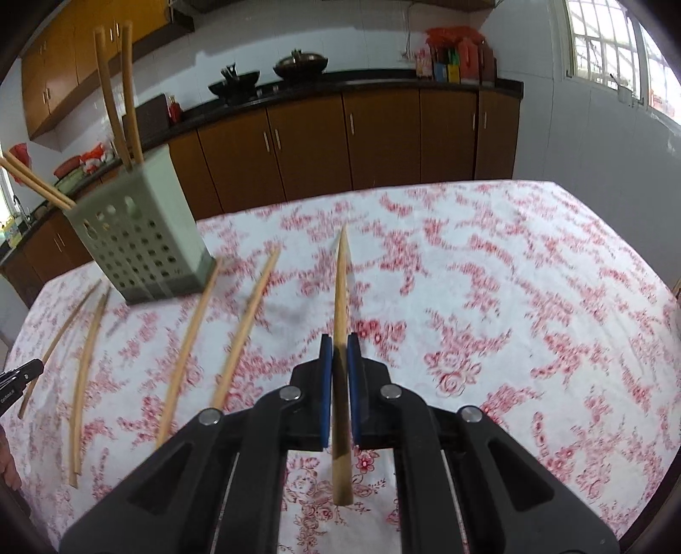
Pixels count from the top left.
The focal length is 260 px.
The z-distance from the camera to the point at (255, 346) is 193 mm.
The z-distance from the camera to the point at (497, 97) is 1084 mm.
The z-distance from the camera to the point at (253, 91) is 1164 mm.
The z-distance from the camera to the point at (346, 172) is 1366 mm.
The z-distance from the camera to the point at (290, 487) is 114 mm.
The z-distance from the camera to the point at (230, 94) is 1121 mm.
